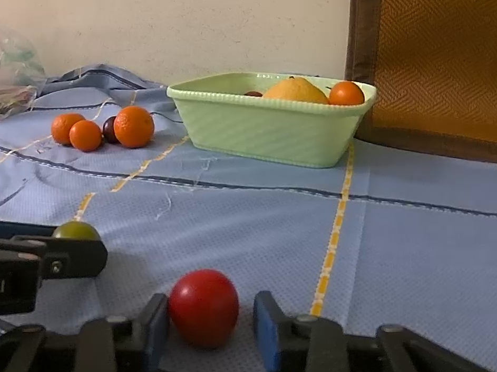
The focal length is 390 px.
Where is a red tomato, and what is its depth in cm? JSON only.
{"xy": [204, 308], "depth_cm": 13.1}
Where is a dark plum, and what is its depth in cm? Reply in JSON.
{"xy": [110, 129], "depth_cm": 36.2}
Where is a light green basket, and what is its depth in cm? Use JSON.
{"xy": [272, 133], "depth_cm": 30.1}
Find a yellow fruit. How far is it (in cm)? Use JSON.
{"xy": [296, 89], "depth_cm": 29.6}
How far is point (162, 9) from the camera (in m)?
0.505
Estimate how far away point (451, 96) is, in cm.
41.1
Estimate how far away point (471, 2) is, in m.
0.348
